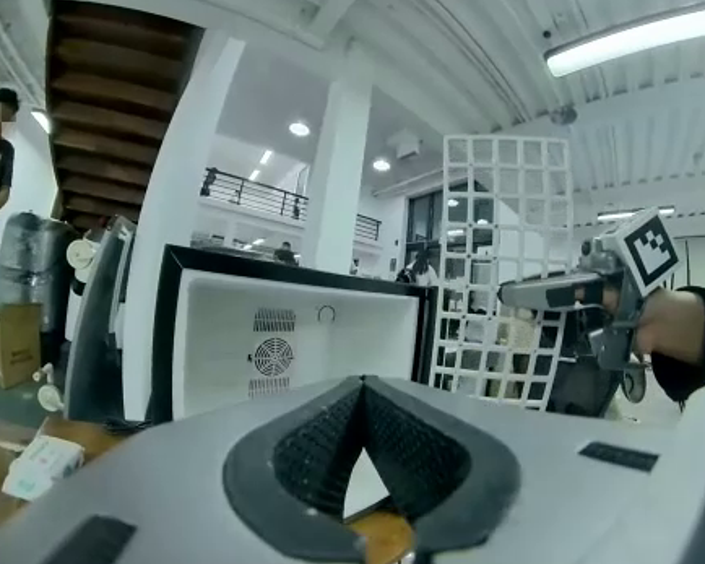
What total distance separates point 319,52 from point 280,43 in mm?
264

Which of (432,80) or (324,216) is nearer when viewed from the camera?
(324,216)

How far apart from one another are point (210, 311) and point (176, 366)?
0.22 meters

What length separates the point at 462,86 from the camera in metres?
1.58

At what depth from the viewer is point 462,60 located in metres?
1.32

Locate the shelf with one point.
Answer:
(502,262)

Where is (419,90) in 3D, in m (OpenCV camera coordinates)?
(0.589, -1.664, 1.719)

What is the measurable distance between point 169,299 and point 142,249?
1105 mm

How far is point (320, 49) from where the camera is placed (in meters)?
1.19

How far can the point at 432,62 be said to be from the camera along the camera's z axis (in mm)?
1399

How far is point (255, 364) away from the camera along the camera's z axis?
0.48m

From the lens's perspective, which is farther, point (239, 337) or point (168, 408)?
point (239, 337)

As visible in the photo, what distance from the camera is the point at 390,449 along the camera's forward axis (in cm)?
9.0

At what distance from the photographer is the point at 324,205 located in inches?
49.03

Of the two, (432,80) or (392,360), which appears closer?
(392,360)

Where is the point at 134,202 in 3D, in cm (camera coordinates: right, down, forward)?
(-225.1, -76.5, 194.3)

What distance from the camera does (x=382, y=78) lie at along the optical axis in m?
1.48

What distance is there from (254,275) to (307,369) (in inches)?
13.90
